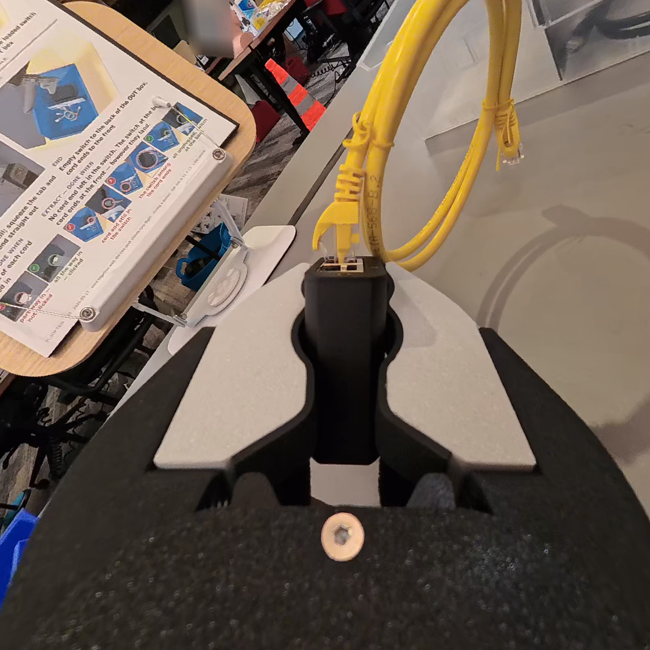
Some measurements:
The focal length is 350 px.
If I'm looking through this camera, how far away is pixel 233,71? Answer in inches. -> 99.4
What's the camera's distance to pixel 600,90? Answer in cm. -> 22.7
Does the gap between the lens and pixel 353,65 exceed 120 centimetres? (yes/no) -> Yes.
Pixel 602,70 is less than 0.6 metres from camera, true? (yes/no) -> Yes.
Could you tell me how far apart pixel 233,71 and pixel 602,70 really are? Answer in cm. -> 300.3
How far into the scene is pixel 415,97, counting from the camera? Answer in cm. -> 30.5
